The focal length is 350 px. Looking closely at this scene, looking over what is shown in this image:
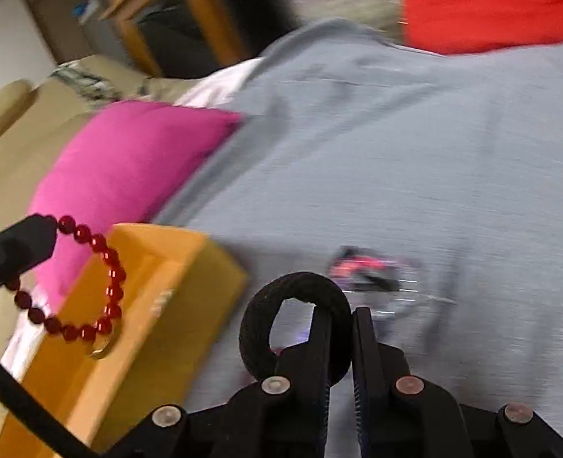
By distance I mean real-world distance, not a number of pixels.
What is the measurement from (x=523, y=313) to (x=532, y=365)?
0.04 metres

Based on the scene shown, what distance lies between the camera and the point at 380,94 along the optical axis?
0.47 metres

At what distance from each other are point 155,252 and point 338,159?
0.25 m

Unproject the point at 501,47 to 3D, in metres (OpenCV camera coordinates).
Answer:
(0.397, -0.344, 0.499)

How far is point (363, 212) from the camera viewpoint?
12.24 inches

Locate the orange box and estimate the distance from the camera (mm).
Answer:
(171, 297), 255 mm

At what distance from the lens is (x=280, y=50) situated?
1.981 feet

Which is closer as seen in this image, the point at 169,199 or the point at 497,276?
the point at 497,276

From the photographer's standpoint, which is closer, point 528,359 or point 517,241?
point 528,359

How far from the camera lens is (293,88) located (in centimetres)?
55.0

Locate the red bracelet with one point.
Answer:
(102, 285)

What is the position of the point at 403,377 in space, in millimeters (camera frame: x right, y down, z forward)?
(30, 38, 80)

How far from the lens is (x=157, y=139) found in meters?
0.49

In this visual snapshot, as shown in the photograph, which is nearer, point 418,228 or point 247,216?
point 418,228

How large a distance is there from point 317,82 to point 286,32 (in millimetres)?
611

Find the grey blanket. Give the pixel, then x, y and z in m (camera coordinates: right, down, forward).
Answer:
(532,193), at (0.198, -0.028, 0.228)

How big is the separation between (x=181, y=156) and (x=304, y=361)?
44.7 centimetres

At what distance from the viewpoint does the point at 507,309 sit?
0.18 meters

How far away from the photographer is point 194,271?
271 millimetres

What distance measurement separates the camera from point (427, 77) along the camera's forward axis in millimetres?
451

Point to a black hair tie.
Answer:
[285,297]
